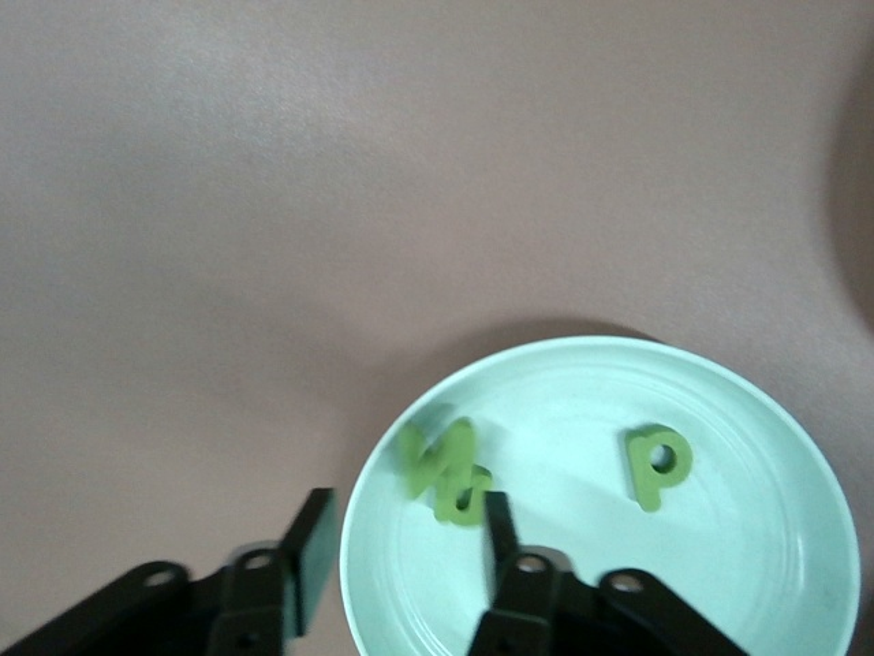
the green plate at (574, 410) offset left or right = Right by 6 centimeters.
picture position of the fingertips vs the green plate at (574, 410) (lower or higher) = Lower.
